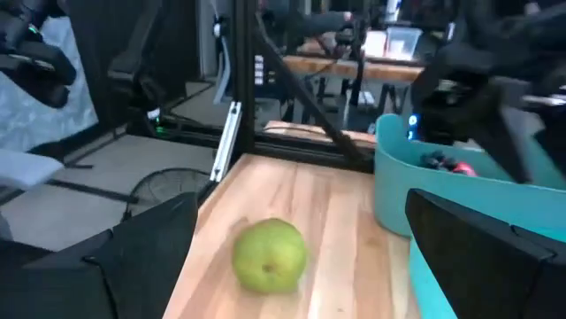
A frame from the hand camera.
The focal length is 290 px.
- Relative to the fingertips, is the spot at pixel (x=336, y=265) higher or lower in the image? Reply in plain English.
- The spot at pixel (x=336, y=265) is lower in the image.
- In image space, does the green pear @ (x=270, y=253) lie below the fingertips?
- Yes.
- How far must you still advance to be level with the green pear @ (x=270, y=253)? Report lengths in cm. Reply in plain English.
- Depth-wise, along the approach, the green pear @ (x=270, y=253) lies in front of the fingers by 13.8 cm.
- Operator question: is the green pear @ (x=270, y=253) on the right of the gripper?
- No.
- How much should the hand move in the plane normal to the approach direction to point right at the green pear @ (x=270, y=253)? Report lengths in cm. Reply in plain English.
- The in-plane displacement from the gripper axis to the green pear @ (x=270, y=253) amounts to 2.2 cm left and 13.5 cm down.
